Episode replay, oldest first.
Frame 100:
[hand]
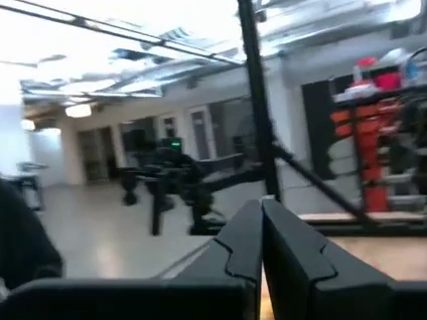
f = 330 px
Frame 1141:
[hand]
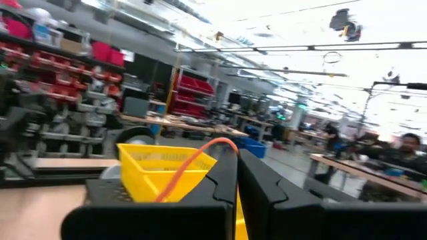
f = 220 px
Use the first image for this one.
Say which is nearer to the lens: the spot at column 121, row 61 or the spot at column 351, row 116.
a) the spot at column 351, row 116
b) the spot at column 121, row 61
a
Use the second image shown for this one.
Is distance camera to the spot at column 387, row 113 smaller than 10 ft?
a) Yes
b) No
b
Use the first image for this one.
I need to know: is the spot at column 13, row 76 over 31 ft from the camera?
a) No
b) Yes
a
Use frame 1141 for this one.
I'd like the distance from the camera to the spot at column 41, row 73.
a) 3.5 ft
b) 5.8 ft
b
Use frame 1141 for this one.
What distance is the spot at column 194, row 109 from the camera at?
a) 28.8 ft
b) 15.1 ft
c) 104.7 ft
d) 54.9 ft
b
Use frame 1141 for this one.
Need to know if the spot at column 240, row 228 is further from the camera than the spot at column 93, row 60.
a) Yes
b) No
b
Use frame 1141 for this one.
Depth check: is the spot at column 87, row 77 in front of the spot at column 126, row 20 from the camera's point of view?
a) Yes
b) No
a
